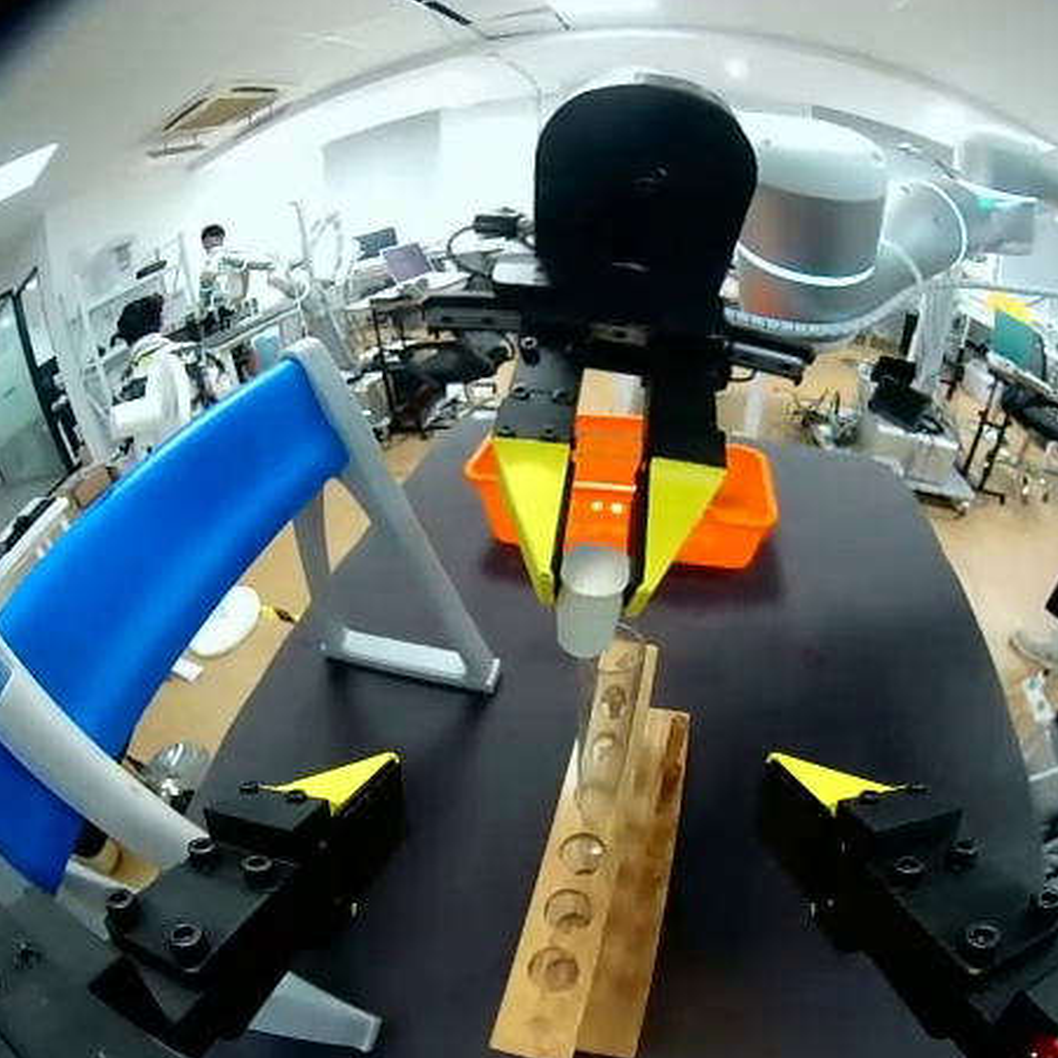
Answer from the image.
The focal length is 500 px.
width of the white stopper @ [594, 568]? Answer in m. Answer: 0.015
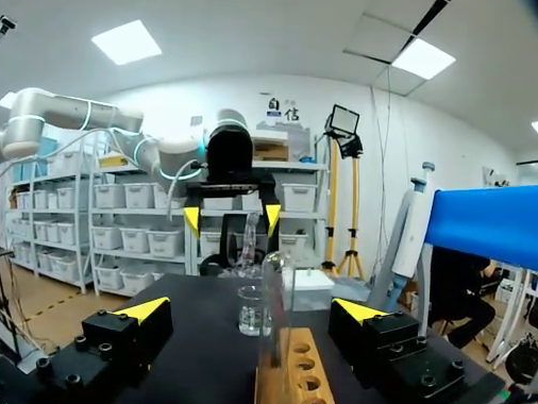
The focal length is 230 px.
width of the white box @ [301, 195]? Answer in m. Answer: 0.263
